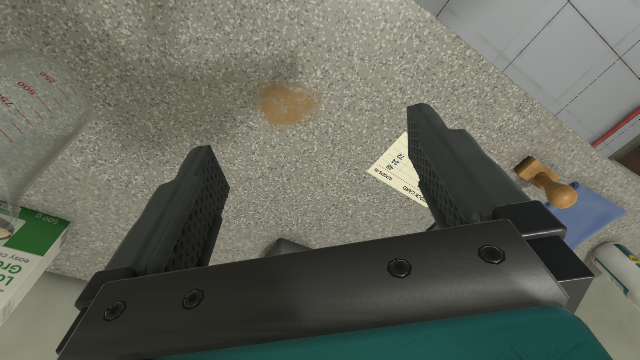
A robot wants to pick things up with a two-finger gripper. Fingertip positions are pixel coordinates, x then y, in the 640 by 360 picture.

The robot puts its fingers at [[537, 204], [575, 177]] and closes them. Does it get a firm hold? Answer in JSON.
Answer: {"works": true}

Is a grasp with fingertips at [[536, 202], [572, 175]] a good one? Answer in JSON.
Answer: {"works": true}

